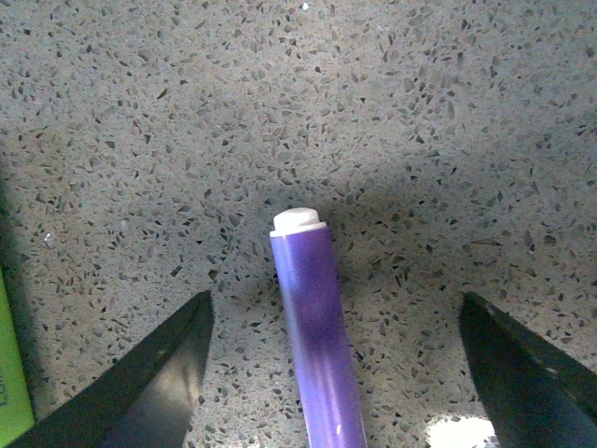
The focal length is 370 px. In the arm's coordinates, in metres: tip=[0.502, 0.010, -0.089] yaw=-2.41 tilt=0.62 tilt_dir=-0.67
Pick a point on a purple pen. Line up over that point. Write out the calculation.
Purple pen: at (313, 328)
Going straight down, the gripper lands at: (330, 307)
Offset right in the image ~ -0.004 m
Offset up in the image ~ -0.004 m
Image right, in the arm's axes = (cos(yaw), sin(yaw)) = (cos(-2.41), sin(-2.41)) = (-0.744, -0.668)
Image up, in the arm's axes = (-sin(yaw), cos(yaw)) = (0.668, -0.744)
Move = offset right * image right + offset up * image up = -0.004 * (-0.744, -0.668) + (-0.004) * (0.668, -0.744) = (0.000, 0.006) m
Target = tip + move = (0.502, 0.010) + (0.000, 0.006) = (0.502, 0.016) m
Distance to move = sqrt(0.000**2 + 0.006**2) = 0.006 m
Already lined up (within 0.02 m)? 0.006 < 0.02, so yes
